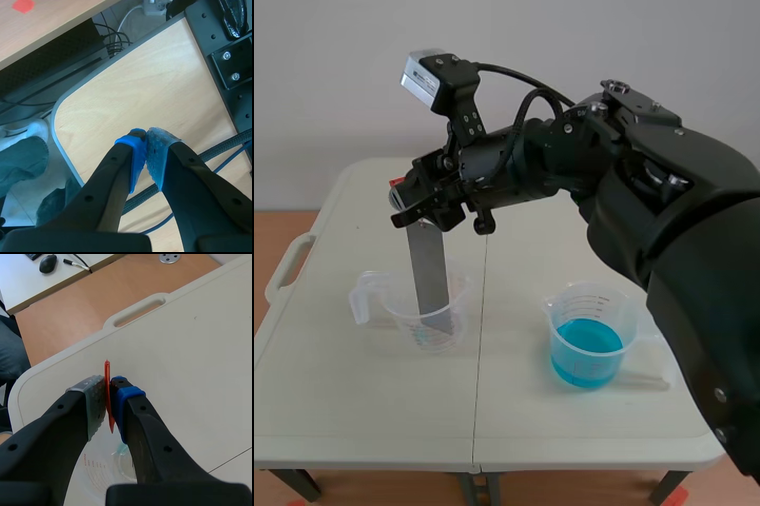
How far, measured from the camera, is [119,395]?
10.6 cm

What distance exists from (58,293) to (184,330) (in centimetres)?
61.0

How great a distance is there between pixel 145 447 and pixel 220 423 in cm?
22.6

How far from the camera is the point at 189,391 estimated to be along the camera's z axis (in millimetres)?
288

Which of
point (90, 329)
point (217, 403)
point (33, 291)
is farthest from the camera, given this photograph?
point (33, 291)

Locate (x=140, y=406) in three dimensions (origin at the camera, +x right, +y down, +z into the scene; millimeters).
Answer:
(7, 12, 93)

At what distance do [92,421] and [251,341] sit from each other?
0.29 metres

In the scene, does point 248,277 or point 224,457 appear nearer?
point 224,457

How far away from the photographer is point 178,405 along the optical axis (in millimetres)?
283

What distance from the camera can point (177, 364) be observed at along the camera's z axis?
0.31m

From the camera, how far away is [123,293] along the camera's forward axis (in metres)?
0.71

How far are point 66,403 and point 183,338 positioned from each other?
0.891 feet

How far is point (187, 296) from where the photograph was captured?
0.36 metres

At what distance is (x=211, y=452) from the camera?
0.821ft

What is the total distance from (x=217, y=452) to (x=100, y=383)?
20.0 centimetres

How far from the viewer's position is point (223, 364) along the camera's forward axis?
294mm

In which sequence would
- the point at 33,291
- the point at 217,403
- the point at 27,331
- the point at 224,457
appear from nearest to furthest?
the point at 224,457 < the point at 217,403 < the point at 27,331 < the point at 33,291

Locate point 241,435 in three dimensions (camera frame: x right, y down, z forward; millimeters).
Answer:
(143, 69, 251)

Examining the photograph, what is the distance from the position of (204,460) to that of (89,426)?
0.20 m

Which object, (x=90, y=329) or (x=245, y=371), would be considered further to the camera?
(x=90, y=329)

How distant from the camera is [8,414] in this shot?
3.318 ft

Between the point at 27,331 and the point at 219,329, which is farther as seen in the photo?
the point at 27,331

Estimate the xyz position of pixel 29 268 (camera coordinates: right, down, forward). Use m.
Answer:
(-0.411, -0.473, 0.861)
